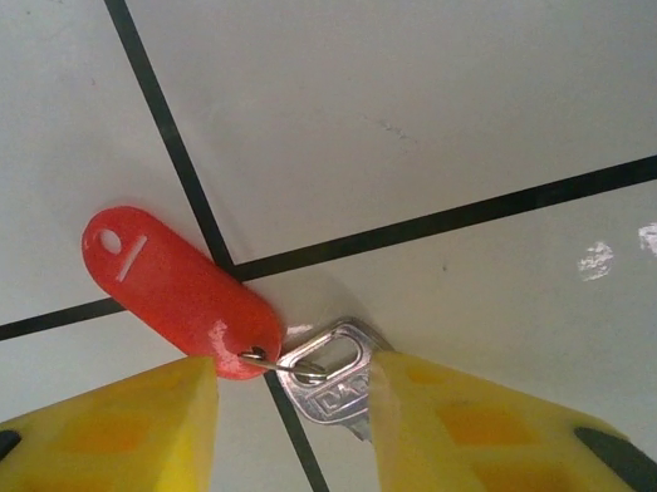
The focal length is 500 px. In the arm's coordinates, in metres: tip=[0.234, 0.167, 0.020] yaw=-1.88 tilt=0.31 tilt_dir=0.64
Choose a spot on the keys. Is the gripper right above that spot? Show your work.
Keys: pixel (332, 369)
Where the gripper would land: (303, 351)
Offset right in the picture ≈ 0.006 m
Offset up in the picture ≈ -0.003 m
Picture right, in the arm's axes = (cos(yaw), sin(yaw)) = (cos(-1.88), sin(-1.88)) = (-0.304, -0.953)
Picture up, in the arm's axes = (-sin(yaw), cos(yaw)) = (0.953, -0.304)
Move = offset right · picture right + offset up · picture up = 0.006 · (-0.304, -0.953) + (-0.003) · (0.953, -0.304) = (-0.005, -0.005) m
Target = tip + move = (0.234, 0.167) + (-0.005, -0.005) = (0.229, 0.162) m
Length of the move = √((-0.005)² + (-0.005)²) = 0.007 m
Lined up (within 0.02 m)? 0.007 < 0.02, so yes
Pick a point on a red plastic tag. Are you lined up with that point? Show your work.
Red plastic tag: pixel (175, 296)
Where the gripper would land: (303, 351)
Offset right in the picture ≈ -0.026 m
Offset up in the picture ≈ 0.010 m
Picture right, in the arm's axes = (cos(yaw), sin(yaw)) = (cos(-1.88), sin(-1.88)) = (-0.304, -0.953)
Picture up, in the arm's axes = (-sin(yaw), cos(yaw)) = (0.953, -0.304)
Move = offset right · picture right + offset up · picture up = -0.026 · (-0.304, -0.953) + 0.010 · (0.953, -0.304) = (0.017, 0.022) m
Target = tip + move = (0.234, 0.167) + (0.017, 0.022) = (0.251, 0.189) m
Length of the move = √(0.017² + 0.022²) = 0.028 m
Lined up (within 0.02 m)? 0.028 ≥ 0.02, so no
